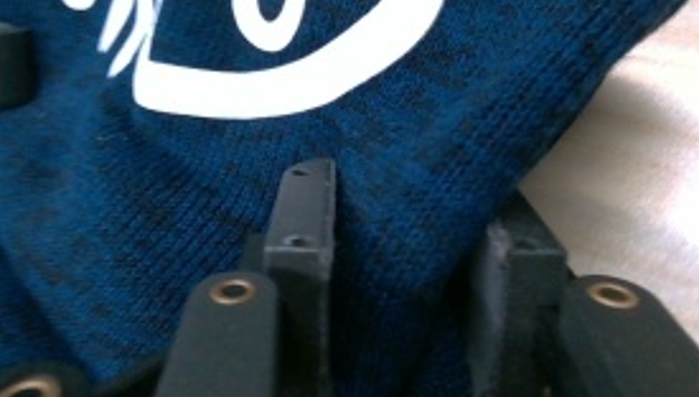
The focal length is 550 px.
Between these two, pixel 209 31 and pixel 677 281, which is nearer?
pixel 677 281

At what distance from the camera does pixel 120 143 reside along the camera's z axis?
0.412 feet

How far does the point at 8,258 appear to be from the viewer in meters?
0.113

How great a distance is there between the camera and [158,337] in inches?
3.70

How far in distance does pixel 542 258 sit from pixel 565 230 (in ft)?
0.160

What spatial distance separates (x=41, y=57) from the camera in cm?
16.5

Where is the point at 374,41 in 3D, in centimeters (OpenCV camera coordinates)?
(0.5, -2.8, 9.7)

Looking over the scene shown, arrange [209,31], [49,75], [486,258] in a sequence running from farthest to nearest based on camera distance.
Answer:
[49,75] → [209,31] → [486,258]

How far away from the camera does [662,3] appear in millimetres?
73

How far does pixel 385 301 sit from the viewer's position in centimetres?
8.3

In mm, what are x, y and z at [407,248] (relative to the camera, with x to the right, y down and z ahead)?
(8, 7, 81)

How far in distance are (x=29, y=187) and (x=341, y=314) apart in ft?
0.286

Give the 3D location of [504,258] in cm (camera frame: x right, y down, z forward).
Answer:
(2.0, 0.8, 7.1)

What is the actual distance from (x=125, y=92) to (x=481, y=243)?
10.5cm

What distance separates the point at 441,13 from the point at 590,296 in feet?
0.162

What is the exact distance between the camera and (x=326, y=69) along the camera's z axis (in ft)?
0.347

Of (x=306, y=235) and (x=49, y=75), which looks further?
(x=49, y=75)

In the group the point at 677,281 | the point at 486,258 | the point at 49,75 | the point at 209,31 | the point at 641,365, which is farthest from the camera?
the point at 49,75

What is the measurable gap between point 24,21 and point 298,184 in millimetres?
131

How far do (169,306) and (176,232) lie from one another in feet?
0.051

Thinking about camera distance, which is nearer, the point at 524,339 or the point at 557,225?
the point at 524,339

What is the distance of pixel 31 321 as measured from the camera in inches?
3.86

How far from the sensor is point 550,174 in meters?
0.121
